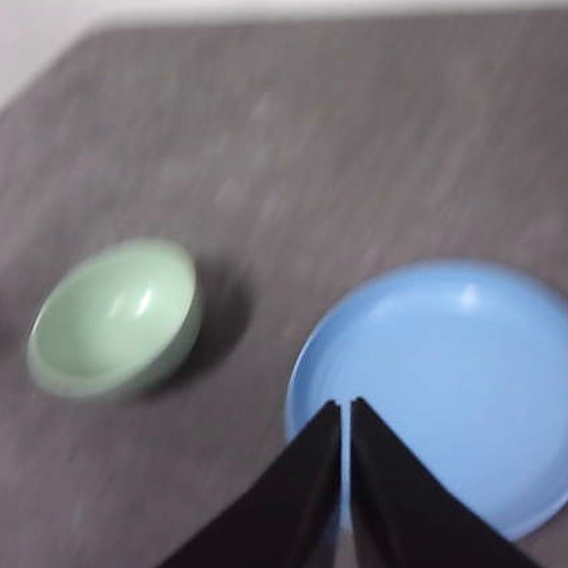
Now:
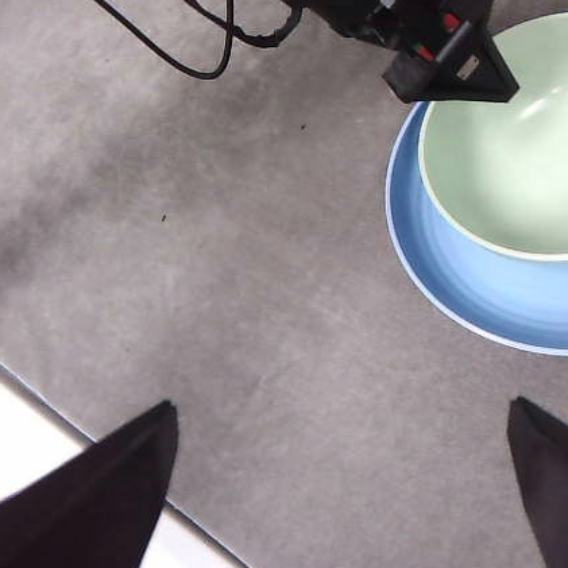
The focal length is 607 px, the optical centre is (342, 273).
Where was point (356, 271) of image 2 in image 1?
hidden
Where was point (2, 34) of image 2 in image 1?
out of view
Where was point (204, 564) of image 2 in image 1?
out of view
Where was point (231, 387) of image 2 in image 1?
out of view
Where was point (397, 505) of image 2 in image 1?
out of view
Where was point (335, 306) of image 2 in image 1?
hidden
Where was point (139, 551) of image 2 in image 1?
on the gripper
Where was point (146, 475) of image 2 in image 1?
on the gripper
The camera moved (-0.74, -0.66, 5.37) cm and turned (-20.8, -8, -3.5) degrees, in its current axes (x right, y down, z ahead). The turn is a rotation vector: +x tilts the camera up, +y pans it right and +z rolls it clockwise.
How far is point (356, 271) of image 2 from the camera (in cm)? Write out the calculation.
In image 1: hidden, so can't triangulate
Depth ≈ 37.6 cm
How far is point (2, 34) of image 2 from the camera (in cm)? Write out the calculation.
In image 1: out of view, so can't triangulate
Depth ≈ 60.0 cm
